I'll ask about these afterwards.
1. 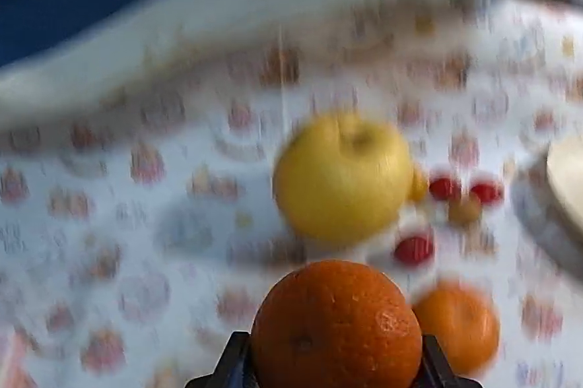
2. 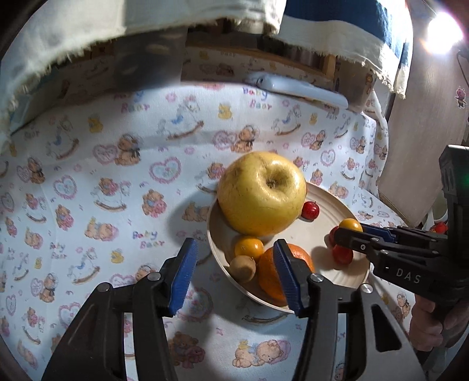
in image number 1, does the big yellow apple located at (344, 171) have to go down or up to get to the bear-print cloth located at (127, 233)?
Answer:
Down.
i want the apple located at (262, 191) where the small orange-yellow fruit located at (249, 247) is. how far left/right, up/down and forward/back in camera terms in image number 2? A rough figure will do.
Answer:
1 cm left, 5 cm down and 1 cm forward.
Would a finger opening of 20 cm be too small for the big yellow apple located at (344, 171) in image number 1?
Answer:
No.
